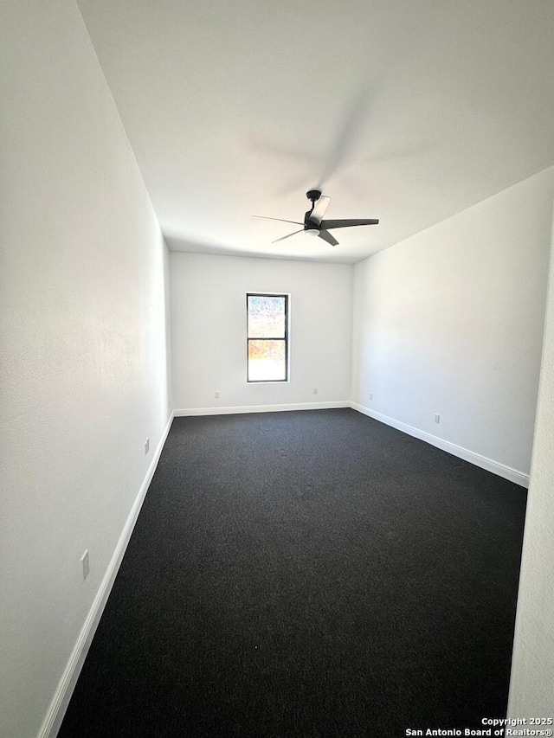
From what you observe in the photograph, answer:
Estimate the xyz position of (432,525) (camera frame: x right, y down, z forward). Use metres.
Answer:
(1.13, 1.14, 2.11)

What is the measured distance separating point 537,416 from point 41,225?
1481 mm

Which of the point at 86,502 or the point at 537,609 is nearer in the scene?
the point at 537,609

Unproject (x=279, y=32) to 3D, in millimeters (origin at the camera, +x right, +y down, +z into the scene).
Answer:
(10, -1578, 1362)

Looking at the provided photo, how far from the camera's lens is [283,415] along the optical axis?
5.06 m

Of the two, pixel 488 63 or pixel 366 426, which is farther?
pixel 366 426

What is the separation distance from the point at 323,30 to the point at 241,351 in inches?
162

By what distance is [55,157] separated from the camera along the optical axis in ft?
3.35

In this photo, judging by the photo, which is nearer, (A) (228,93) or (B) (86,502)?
(B) (86,502)

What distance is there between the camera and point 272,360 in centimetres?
542

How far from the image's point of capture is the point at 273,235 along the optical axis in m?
3.95

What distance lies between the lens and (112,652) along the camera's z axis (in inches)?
47.6

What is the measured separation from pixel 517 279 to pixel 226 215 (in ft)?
9.92

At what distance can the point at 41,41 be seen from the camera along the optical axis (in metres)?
0.96

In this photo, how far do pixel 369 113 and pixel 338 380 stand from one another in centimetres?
429

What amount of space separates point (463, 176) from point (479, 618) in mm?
3149

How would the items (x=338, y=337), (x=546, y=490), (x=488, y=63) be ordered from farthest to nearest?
1. (x=338, y=337)
2. (x=488, y=63)
3. (x=546, y=490)

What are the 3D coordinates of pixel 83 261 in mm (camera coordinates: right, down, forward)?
(-826, -458, 1241)

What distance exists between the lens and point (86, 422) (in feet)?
4.13

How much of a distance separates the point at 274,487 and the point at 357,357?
348cm

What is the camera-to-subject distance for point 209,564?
5.61 feet

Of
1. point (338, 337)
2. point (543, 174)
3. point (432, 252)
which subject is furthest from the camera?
point (338, 337)

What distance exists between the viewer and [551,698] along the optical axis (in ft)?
2.05
